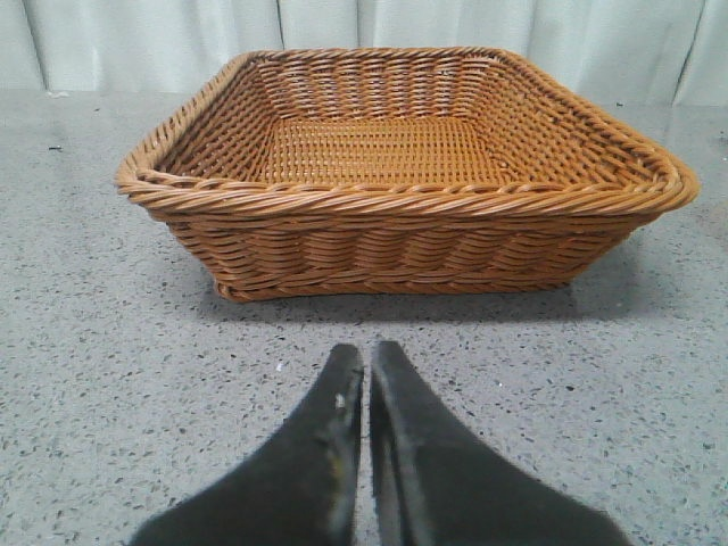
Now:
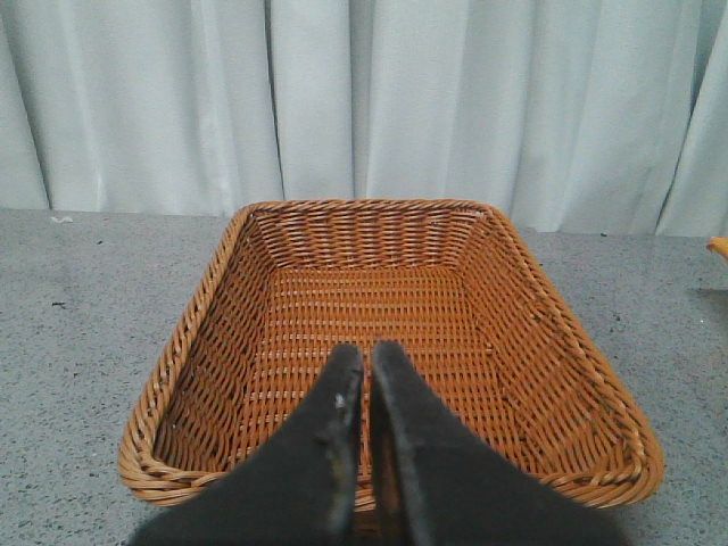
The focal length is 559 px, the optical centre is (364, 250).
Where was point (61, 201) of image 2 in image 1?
[58, 83]
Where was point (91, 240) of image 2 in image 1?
[88, 108]
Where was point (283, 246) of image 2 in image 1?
[286, 97]
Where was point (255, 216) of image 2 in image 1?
[255, 63]
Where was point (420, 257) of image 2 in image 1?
[429, 109]
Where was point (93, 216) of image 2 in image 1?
[90, 93]
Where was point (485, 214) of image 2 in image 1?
[498, 57]
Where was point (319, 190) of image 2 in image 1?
hidden
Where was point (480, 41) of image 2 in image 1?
out of view
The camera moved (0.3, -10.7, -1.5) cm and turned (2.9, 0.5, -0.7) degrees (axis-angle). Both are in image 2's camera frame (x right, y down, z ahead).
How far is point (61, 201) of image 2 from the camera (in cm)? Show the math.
Match in image 1: (58, 83)
Lens distortion: small
With the camera's turn undone = (58, 83) rotated by (-2.9, -0.5, 0.7) degrees = (58, 109)
Disparity in y = 109 - 201 = -92 px
Pixels from centre = 109 - 250 = -141 px
Depth = (focal length * move down - pixels from centre * move ahead) / disparity = (559 * (-10.7) - (-141) * (-1.5)) / (-92) = (-5981.3 - 211.5) / (-92) = -6192.8 / (-92) = 67.3 cm
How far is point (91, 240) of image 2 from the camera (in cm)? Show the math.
Match in image 1: (88, 108)
Lens distortion: small
With the camera's turn undone = (88, 108) rotated by (-2.9, -0.5, 0.7) degrees = (87, 134)
Disparity in y = 134 - 240 = -106 px
Pixels from centre = 134 - 250 = -116 px
Depth = (focal length * move down - pixels from centre * move ahead) / disparity = (559 * (-10.7) - (-116) * (-1.5)) / (-106) = (-5981.3 - 174) / (-106) = -6155.3 / (-106) = 58.1 cm
